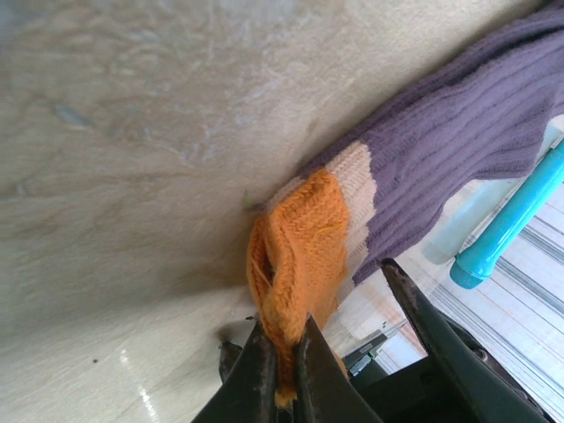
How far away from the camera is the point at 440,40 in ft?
0.291

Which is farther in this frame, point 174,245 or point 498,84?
point 498,84

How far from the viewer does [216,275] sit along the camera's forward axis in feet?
0.301

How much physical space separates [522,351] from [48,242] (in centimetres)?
77.6

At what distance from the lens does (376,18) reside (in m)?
0.068

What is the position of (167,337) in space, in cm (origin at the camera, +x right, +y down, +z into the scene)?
(-3.1, 3.6, 9.7)

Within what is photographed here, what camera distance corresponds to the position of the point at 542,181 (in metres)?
0.415

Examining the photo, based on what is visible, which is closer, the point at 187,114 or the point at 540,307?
the point at 187,114

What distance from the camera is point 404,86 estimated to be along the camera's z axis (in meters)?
0.092

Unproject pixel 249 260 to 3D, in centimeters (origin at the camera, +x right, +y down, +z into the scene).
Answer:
(-0.7, 1.3, 8.5)

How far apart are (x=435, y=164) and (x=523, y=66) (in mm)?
43

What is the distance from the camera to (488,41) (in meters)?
0.096

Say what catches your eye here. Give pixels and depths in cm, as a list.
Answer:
- purple sock [458, 141]: 11.6 cm

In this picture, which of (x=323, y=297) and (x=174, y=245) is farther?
(x=323, y=297)

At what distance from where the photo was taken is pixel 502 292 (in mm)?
636

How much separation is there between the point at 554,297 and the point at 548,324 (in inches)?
1.93

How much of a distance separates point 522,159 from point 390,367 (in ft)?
2.280

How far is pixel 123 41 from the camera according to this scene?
42mm
